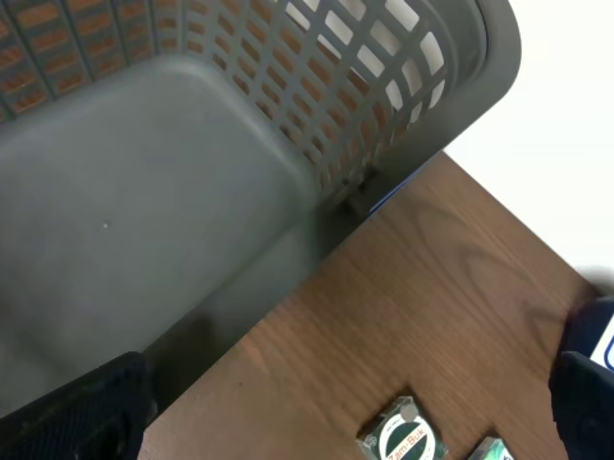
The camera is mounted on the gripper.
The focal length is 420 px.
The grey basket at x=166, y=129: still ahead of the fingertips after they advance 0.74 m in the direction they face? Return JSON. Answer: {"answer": false}
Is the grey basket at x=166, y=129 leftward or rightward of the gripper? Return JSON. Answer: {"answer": "left"}
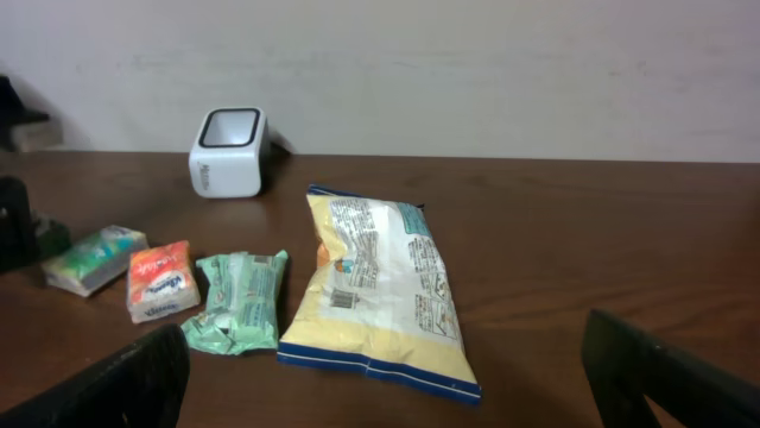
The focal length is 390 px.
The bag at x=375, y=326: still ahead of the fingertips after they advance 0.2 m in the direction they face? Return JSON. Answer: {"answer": false}
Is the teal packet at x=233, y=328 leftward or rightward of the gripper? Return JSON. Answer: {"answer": "left"}
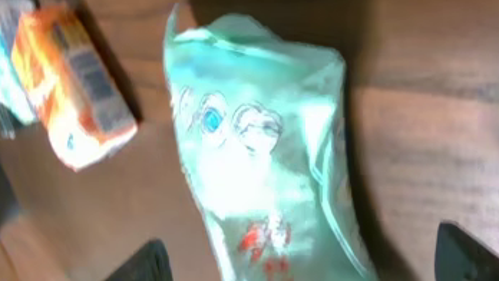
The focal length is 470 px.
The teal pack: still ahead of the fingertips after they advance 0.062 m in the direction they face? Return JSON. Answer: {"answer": false}
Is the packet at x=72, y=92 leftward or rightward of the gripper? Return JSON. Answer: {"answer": "left"}
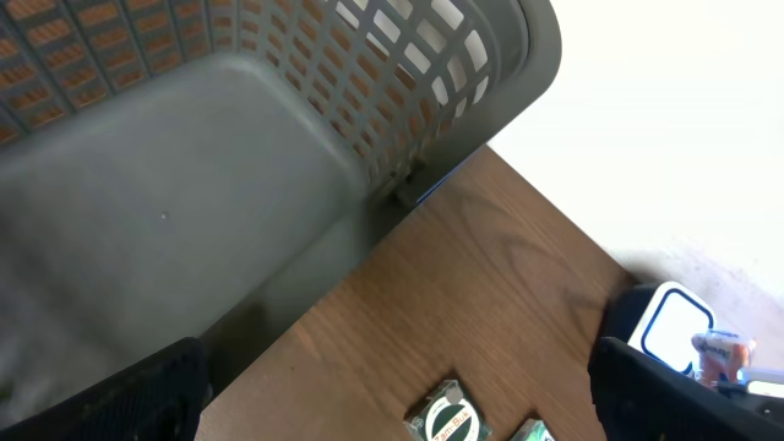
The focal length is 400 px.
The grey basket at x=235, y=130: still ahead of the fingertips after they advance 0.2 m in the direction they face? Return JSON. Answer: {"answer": true}
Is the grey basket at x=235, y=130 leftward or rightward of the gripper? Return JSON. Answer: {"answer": "left"}
